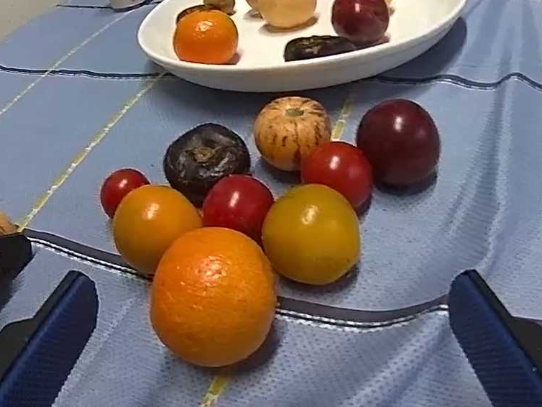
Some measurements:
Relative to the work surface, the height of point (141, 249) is two centimetres.
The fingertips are four centimetres off the work surface.
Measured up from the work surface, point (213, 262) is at four centimetres.
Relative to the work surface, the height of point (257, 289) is three centimetres.
